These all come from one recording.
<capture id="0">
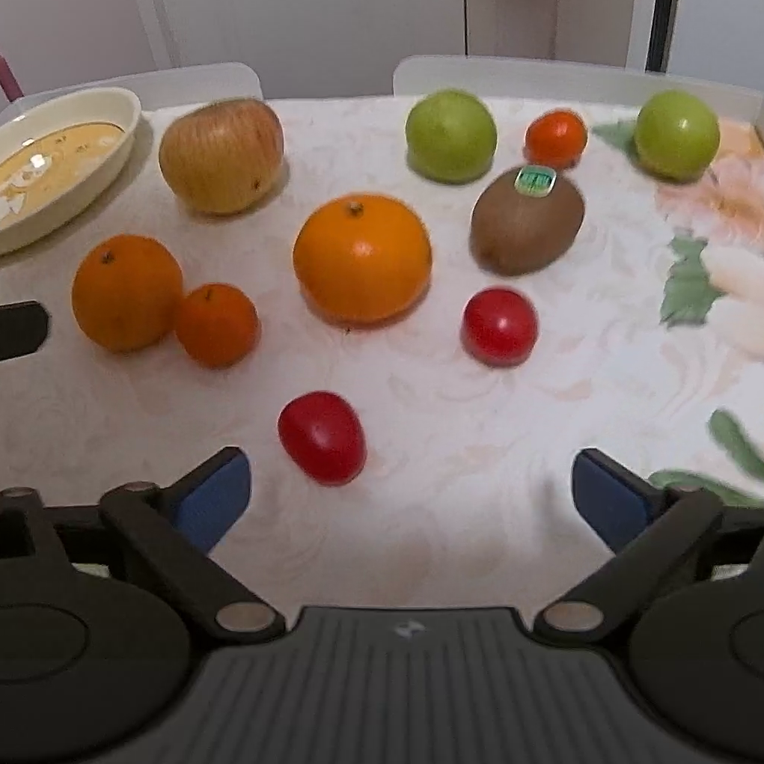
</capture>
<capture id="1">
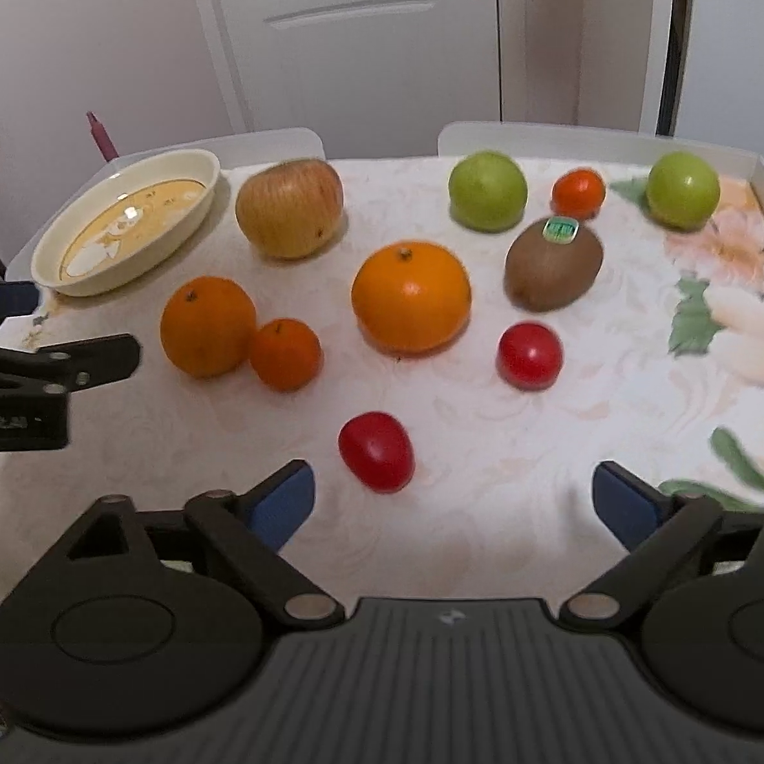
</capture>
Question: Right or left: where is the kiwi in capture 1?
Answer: Right.

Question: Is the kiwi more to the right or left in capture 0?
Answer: Right.

